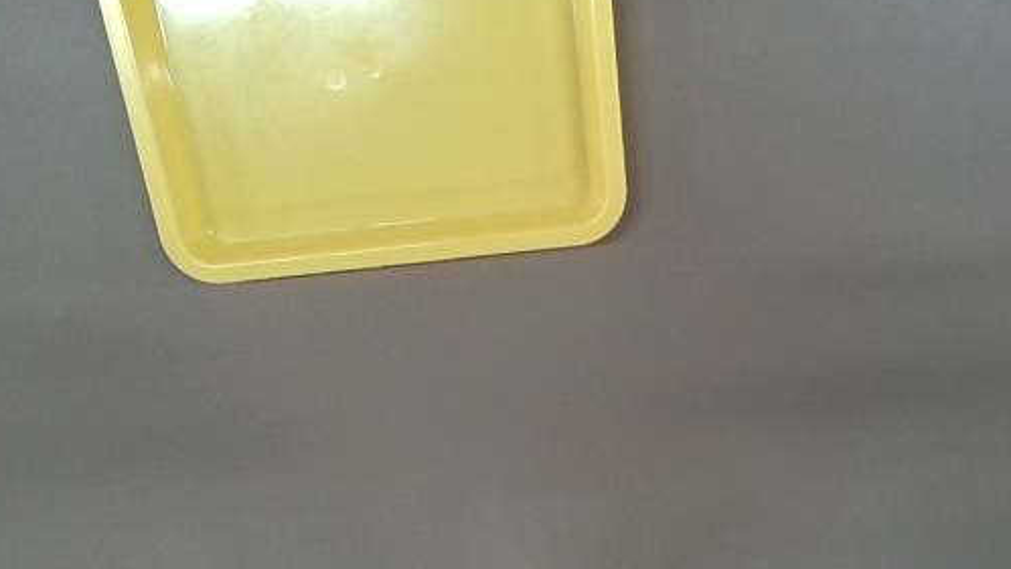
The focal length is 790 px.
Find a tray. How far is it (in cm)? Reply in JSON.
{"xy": [361, 35], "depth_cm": 54.3}
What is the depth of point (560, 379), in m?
0.618
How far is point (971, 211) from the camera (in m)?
0.579
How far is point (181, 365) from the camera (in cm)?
61.4
